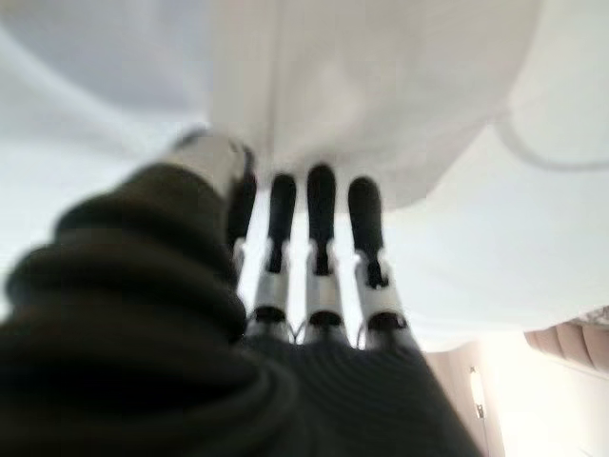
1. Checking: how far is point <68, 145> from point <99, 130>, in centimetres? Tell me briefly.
The straight-line distance between point <68, 145> and point <99, 130> is 1.8 cm.
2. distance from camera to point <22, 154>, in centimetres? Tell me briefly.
The distance between the lens and point <22, 154> is 12.3 cm.
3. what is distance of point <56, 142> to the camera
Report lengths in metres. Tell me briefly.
Point <56, 142> lies at roughly 0.120 m from the camera.
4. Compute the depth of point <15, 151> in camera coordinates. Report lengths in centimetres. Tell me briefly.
Measured from the camera, point <15, 151> is 12.2 cm away.
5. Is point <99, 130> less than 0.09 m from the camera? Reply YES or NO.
NO.
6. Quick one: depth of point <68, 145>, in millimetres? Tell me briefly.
Point <68, 145> has a depth from the camera of 122 mm.
